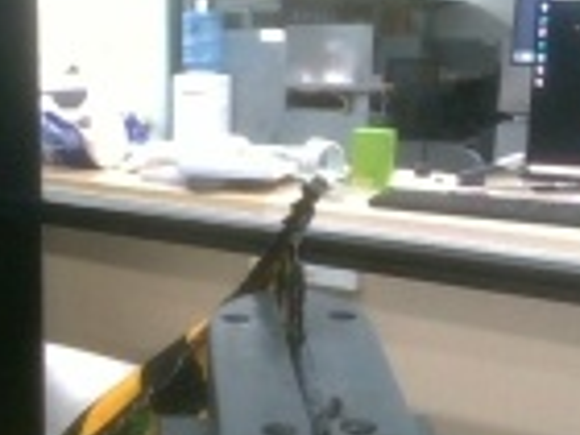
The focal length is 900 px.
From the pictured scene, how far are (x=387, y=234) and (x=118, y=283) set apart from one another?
2.924 ft

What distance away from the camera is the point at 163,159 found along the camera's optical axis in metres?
2.023

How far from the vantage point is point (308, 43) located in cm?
490.0

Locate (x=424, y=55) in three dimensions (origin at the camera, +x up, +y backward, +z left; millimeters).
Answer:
(830, -4907, -682)

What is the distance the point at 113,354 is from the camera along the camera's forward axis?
194.7 cm

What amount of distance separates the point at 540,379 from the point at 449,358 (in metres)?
0.157

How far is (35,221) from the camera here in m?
1.368

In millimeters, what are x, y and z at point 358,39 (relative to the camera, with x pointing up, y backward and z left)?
(925, -4920, -339)

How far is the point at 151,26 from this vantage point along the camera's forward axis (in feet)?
14.681

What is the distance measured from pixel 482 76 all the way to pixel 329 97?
781 mm

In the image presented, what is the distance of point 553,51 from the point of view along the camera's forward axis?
1817 mm

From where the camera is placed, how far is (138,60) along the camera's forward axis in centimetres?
439.8

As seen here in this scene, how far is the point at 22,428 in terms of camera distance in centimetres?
146.6

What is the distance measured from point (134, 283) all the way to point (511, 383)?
790mm

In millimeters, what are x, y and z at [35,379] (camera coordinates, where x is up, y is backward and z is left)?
(-266, -1439, 422)

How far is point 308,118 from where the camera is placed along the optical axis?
4896mm
